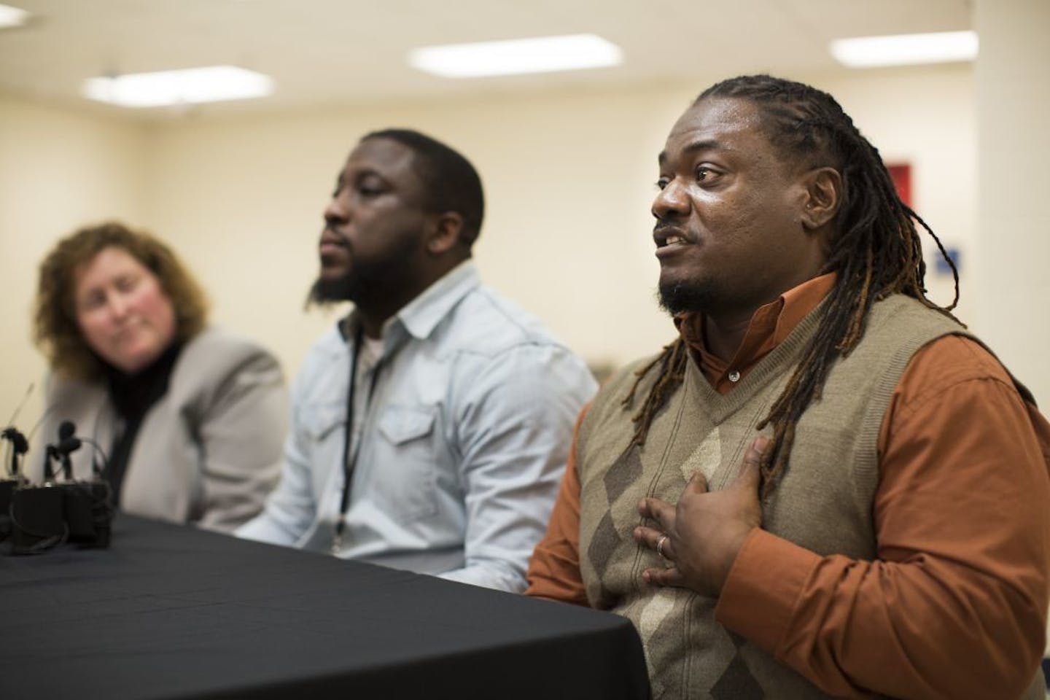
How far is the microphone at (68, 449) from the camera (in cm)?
186.9
